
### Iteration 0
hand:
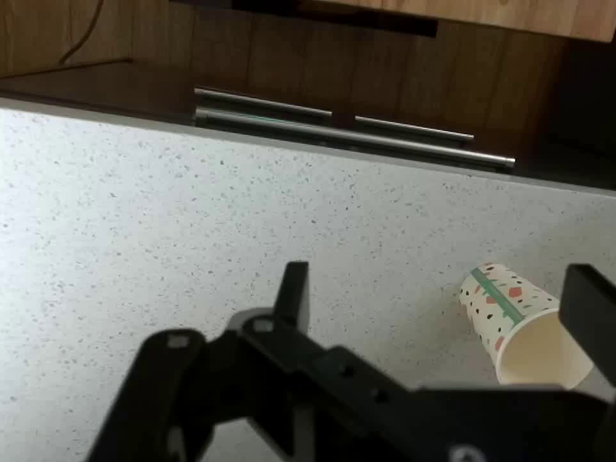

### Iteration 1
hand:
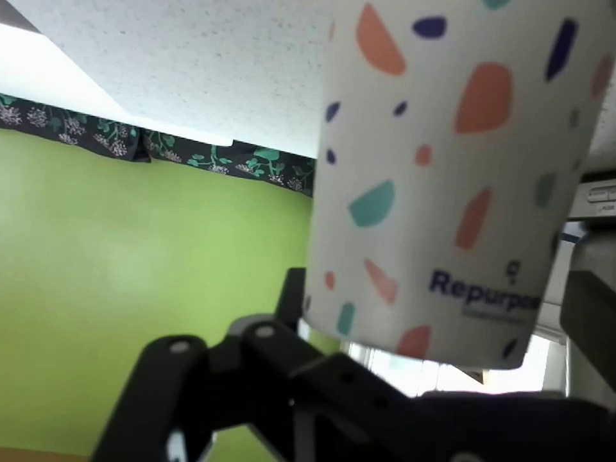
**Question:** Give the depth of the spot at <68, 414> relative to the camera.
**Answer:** approx. 217.9 cm

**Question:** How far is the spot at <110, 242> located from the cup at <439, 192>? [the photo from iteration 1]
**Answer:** approx. 224.5 cm

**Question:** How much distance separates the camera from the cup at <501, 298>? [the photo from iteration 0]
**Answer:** approx. 38.6 cm

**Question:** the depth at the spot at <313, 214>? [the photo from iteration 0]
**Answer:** approx. 41.3 cm

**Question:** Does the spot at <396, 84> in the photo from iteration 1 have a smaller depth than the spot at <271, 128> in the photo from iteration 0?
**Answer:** yes

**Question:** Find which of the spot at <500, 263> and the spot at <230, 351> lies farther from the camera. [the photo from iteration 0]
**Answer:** the spot at <500, 263>

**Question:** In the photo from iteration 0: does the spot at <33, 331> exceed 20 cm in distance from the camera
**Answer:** yes

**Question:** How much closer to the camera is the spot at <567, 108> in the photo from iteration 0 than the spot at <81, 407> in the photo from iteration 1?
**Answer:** 110.4 cm

